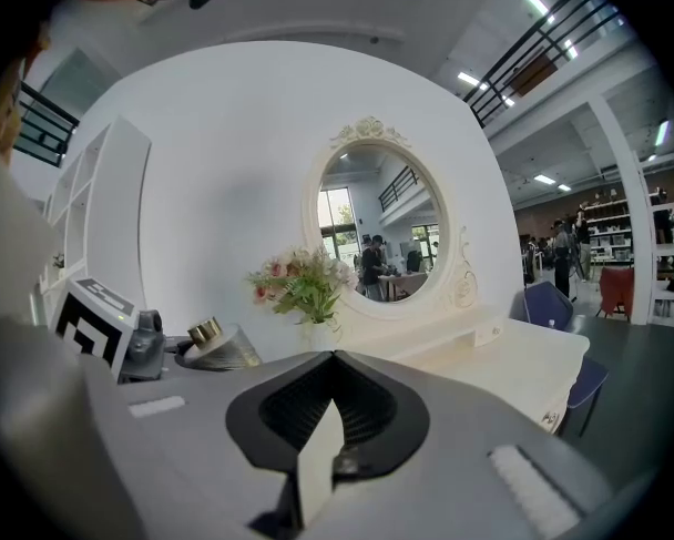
[request] Where along the depth axis is point x=450, y=330, counting from the camera?
[reply] About 0.45m
[request] Tell me the distance from the viewpoint to point x=243, y=316.
[reply] About 0.49m
[request] Give the 3D distance separating point x=303, y=236 and the point seen at x=216, y=342.
[reply] About 0.40m
[request] Out of point x=303, y=236 and the point seen at x=216, y=342, which is closer in?
[reply] The point seen at x=216, y=342
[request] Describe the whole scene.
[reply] A gripper is in the foreground, facing a cream dressing table with an ornate oval mirror and a bunch of pink and white flowers with green leaves. A white shelf stands to the left, and a cube with a black-and-white marker sits near a gold-topped object. Behind to the right is a large indoor space with chairs, shelves and people, under an upper level with dark railings.
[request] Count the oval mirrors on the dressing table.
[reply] There is one oval mirror.
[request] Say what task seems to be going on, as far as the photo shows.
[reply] Unclear; a gripper is facing a dressing table.
